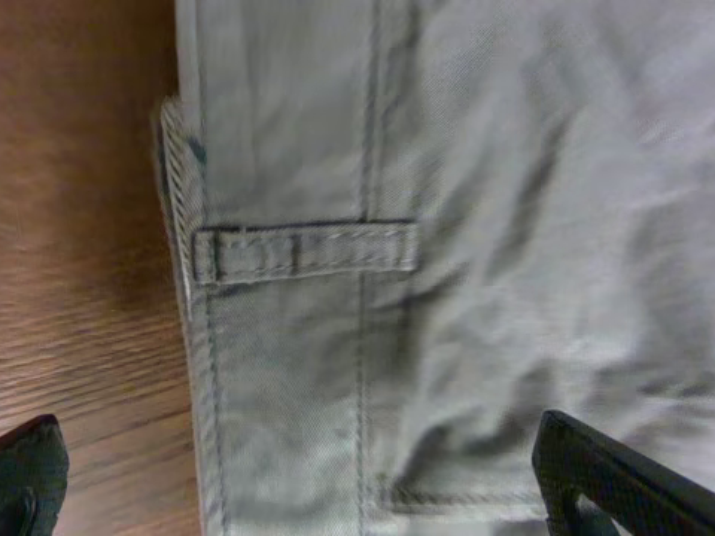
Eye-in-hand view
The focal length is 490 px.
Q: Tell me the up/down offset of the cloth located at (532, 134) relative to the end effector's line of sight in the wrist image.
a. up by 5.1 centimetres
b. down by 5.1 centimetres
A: a
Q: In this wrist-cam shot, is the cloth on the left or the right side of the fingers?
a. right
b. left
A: a
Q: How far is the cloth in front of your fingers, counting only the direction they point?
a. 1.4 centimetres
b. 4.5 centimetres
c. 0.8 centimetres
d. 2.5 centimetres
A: b
